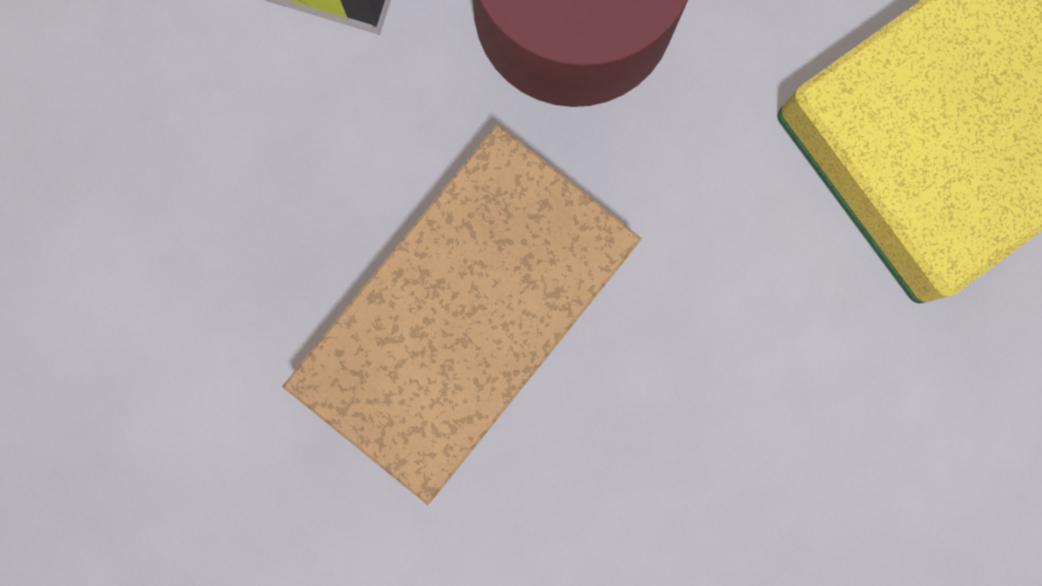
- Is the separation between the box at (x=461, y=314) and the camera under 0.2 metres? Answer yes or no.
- No.
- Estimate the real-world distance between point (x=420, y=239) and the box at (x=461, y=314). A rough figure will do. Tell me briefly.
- It's about 0.02 metres.
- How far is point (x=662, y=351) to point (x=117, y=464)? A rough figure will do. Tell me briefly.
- Roughly 0.16 metres.
